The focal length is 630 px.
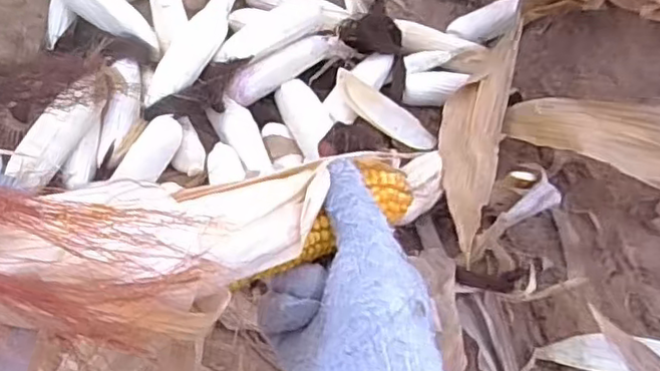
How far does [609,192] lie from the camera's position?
40.36 inches

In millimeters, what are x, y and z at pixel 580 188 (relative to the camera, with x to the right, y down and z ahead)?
(345, -4, 1032)

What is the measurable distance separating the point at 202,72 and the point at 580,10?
0.689 metres

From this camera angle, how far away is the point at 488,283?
2.737 feet

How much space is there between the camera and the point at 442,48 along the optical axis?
106.5 cm

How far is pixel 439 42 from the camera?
1.075 m

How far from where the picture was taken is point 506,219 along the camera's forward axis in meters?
0.844

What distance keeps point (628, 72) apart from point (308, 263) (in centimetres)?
93.1

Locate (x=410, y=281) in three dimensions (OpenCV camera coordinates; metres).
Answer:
(0.037, 0.048, 0.351)

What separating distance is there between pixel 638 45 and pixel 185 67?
2.498ft

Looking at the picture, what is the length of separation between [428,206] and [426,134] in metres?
0.161

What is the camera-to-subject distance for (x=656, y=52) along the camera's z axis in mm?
1160

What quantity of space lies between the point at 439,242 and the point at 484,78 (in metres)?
0.271

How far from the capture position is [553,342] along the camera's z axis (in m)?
0.951

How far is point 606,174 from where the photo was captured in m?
1.032

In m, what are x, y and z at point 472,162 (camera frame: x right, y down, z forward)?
(0.184, -0.036, 0.940)

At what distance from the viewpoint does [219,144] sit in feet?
2.910

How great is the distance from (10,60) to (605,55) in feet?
3.183
